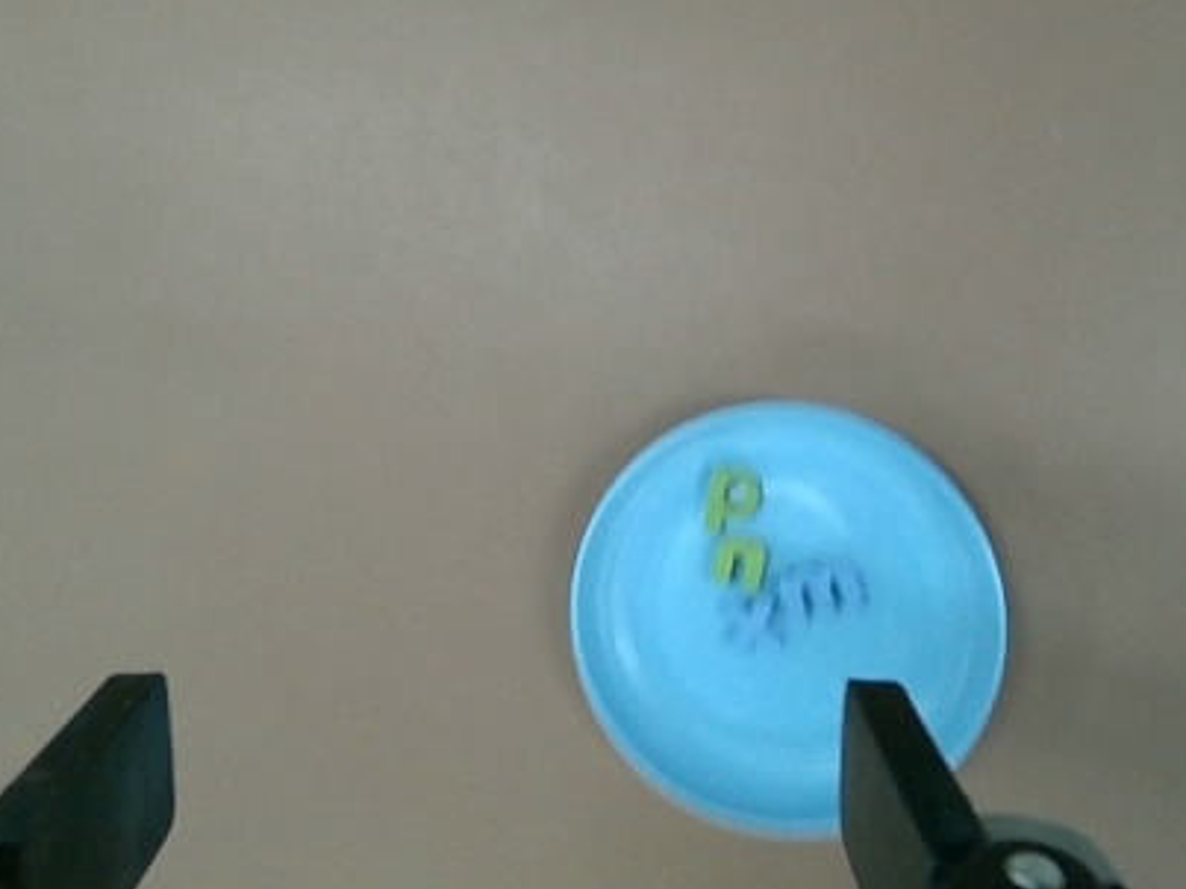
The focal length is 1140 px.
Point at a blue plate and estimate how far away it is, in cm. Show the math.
Position in the image: (781, 551)
Edges: (602, 718), (970, 508)
Apparent size = √((970 − 602)² + (718 − 508)²) = 424 px
Real size ≈ 20.0 cm
Depth = focal length × real size / apparent size = 1140 × 20.0 / 424 = 53.8 cm
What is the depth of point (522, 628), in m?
0.580
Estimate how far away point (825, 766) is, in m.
0.540
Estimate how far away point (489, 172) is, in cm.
58.7
